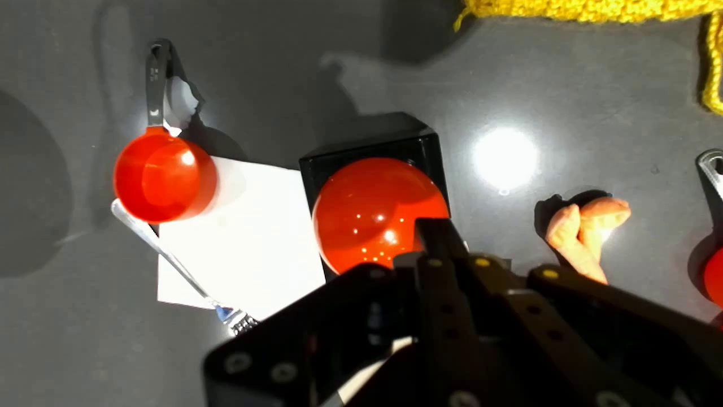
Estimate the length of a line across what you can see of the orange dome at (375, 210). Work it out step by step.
Physical size: about 8.3 cm
Edges: (319, 249), (427, 176)
Size in the image = sqrt((427 - 319)^2 + (249 - 176)^2) = 130 px
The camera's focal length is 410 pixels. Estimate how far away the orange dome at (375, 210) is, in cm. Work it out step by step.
Depth = focal length * physical size / size in the image = 410 * 8.3 / 130 = 26.2 cm
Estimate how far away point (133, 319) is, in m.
0.418
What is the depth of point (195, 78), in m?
0.350
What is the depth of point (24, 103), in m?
0.375
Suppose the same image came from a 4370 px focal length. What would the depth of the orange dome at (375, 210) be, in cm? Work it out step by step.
Depth = focal length * physical size / size in the image = 4370 * 8.3 / 130 = 279.0 cm
